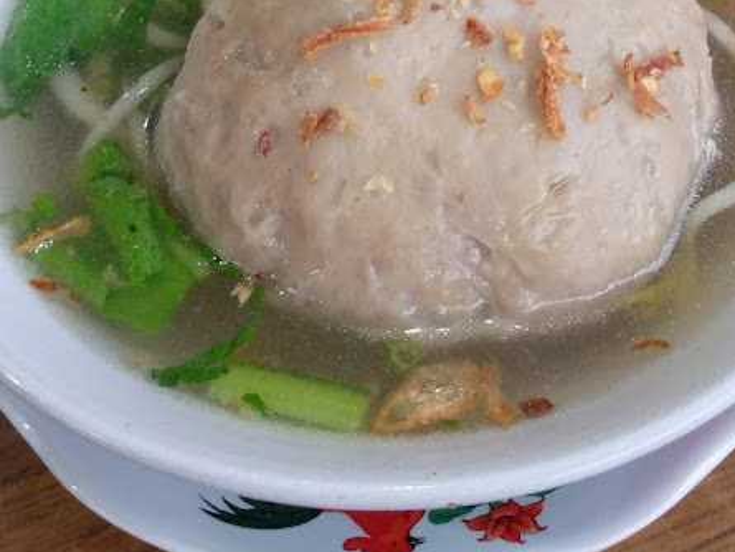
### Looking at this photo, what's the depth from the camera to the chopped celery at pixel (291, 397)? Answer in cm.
48.8

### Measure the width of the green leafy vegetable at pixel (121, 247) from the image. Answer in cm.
3.4

